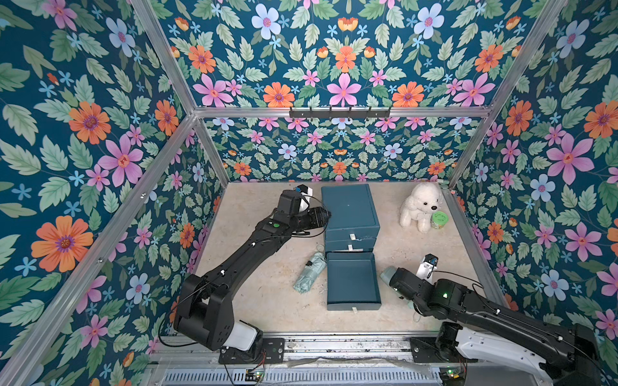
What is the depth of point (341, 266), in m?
0.921
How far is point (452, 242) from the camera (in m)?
1.008
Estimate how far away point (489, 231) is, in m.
0.993
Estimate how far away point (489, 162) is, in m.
0.987
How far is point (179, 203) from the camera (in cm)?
90.0
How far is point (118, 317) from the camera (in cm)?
64.3
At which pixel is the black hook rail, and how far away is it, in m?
(350, 114), 0.936 m
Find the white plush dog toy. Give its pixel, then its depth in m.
(426, 198), 0.925 m
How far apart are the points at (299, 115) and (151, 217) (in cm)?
63.1
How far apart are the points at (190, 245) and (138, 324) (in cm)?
32.4
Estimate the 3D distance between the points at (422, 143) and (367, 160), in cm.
25.9
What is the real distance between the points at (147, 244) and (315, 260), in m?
0.555
